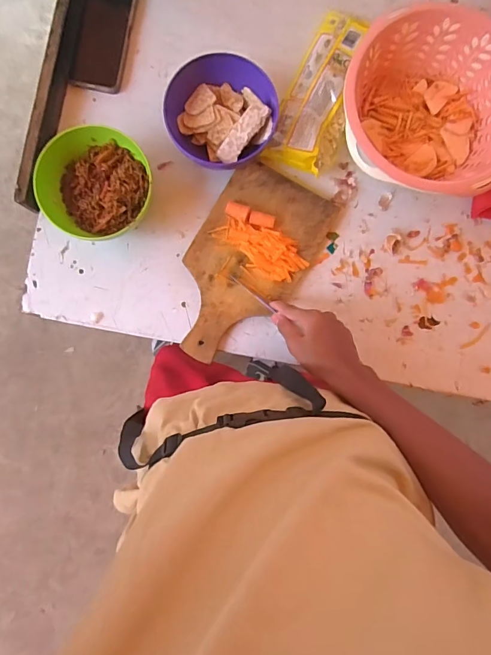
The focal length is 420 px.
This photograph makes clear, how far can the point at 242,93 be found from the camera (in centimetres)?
60.9

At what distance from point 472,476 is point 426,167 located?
0.436 meters

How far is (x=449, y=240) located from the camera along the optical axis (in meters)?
0.639

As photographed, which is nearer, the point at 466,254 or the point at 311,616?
the point at 311,616

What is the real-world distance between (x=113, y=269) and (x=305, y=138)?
338mm

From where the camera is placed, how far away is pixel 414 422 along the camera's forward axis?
42.8 cm

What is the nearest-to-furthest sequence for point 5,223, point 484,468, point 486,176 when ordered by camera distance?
point 484,468 < point 486,176 < point 5,223

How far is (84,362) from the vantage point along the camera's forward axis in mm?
1393

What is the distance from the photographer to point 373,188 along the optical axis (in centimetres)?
63.9

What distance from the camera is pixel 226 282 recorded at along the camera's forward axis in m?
0.621

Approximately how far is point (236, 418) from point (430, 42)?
0.578 meters

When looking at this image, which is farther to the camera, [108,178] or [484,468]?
[108,178]

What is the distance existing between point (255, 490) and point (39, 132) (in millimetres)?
578

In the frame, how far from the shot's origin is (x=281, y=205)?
2.044 ft

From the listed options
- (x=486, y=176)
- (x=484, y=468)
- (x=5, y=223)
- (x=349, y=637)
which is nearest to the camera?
(x=349, y=637)

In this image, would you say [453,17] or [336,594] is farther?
[453,17]

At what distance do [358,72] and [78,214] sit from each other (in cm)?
42.1

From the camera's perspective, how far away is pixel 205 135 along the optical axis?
23.92 inches

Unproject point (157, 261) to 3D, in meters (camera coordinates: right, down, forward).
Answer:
(-0.132, -0.098, 0.636)

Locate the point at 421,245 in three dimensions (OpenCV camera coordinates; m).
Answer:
(0.266, -0.123, 0.639)

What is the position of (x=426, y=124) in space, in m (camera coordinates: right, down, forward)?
(0.262, -0.294, 0.614)

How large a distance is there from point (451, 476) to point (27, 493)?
1.399 metres

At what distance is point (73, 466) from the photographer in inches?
54.76
